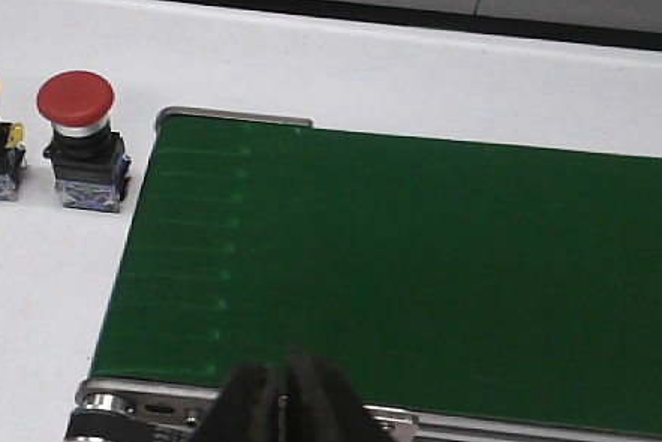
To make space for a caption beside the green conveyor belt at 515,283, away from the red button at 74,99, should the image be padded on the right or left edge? Right.
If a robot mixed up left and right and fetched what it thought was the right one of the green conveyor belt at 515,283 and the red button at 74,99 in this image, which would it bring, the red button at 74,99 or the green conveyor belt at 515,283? The red button.
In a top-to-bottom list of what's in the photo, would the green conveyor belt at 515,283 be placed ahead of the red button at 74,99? No.
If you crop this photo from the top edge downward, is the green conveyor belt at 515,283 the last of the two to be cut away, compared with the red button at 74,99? Yes.
